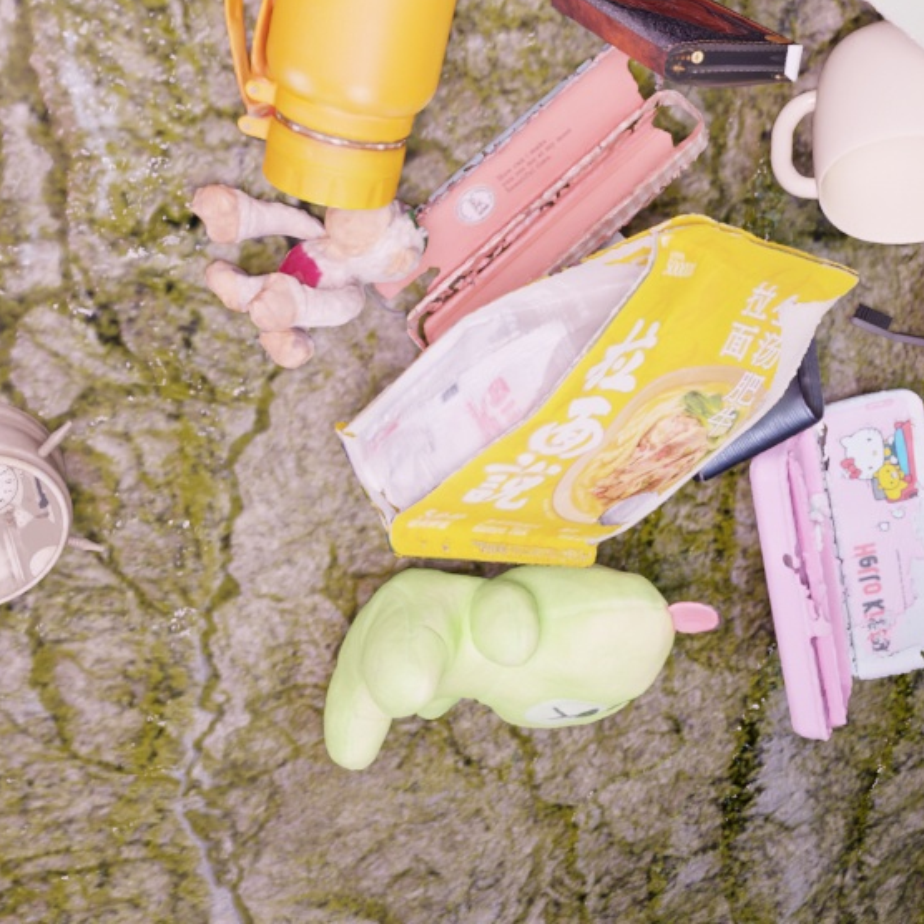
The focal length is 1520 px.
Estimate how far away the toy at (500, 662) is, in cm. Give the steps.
Opposite edges: (324, 700), (717, 619)
Physical size ≈ 22.3 cm
Apparent size = √((717 - 324)² + (700 - 619)²) = 401 px
Depth = focal length · physical size / apparent size = 1520 · 22.3 / 401 = 84.5 cm
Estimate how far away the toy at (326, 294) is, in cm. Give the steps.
Opposite edges: (205, 271), (419, 269)
Physical size ≈ 9.9 cm
Apparent size = √((419 - 205)² + (271 - 269)²) = 214 px
Depth = focal length · physical size / apparent size = 1520 · 9.9 / 214 = 70.3 cm
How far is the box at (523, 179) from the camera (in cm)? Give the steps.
Opposite edges: (408, 334), (687, 96)
Physical size ≈ 18.3 cm
Apparent size = √((687 - 408)² + (334 - 96)²) = 367 px
Depth = focal length · physical size / apparent size = 1520 · 18.3 / 367 = 75.8 cm
